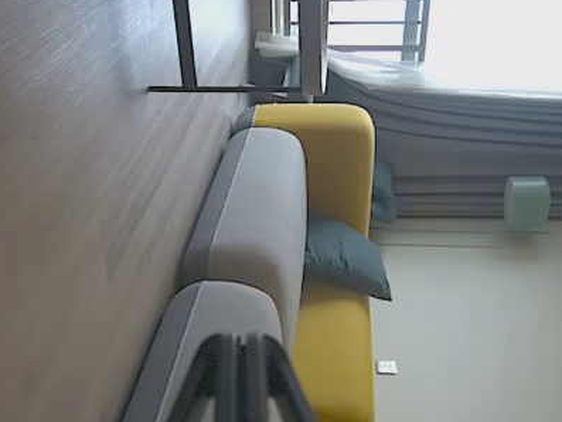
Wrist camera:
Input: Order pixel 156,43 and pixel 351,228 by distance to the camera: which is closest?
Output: Pretty sure it's pixel 156,43.
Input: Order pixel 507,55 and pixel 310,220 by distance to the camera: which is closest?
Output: Pretty sure it's pixel 310,220.
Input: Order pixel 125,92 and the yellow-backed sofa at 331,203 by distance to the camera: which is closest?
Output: Pretty sure it's pixel 125,92.
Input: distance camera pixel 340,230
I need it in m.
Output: I'd estimate 2.91 m.
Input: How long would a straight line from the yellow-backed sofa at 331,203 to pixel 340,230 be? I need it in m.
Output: Around 0.12 m.
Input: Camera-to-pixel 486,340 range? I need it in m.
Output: About 2.86 m from the camera.
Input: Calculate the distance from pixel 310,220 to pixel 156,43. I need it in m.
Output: 1.31 m or so.
